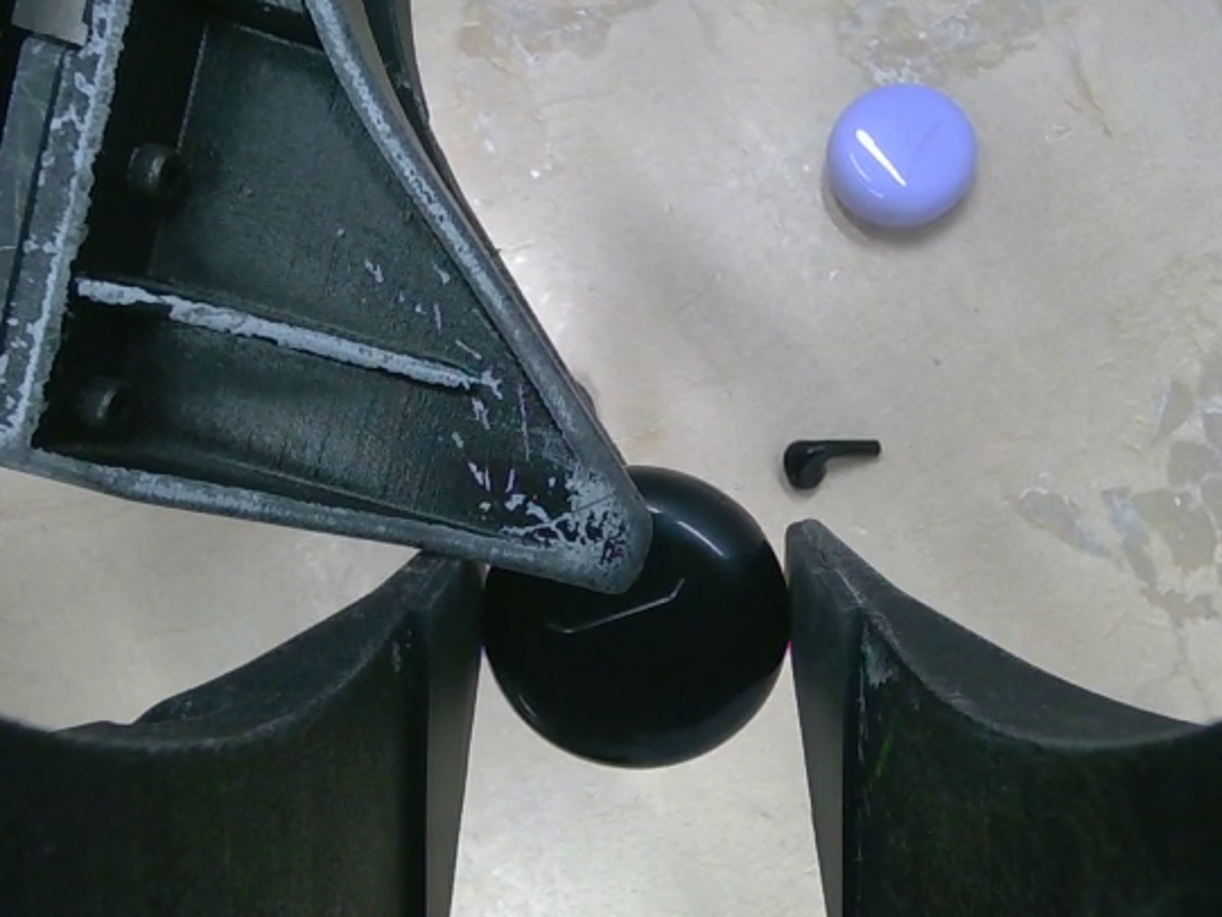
- A scanner reads this picture one horizontal line at a time, beginning with the bottom line. Which of the black earbud near (807,455) or the lavender round puck near (904,143) does it reach first?
= the black earbud
- Suppose the image is cut down the middle and the two halves trade places. Would the lavender round puck near (904,143) then sit in the right-hand half?
= no
